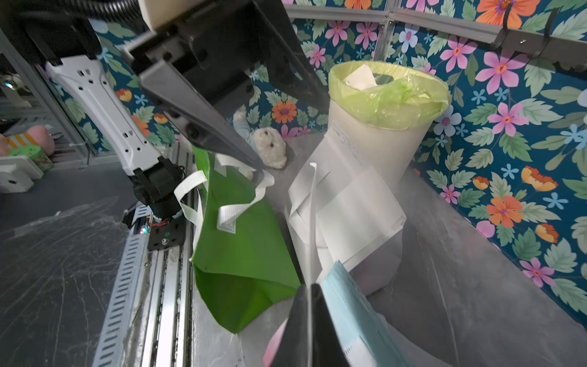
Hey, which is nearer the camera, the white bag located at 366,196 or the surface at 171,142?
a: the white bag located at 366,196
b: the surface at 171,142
a
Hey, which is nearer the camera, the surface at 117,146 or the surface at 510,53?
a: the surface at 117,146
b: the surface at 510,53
a
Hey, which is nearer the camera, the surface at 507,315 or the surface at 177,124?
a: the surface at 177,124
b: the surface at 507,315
a
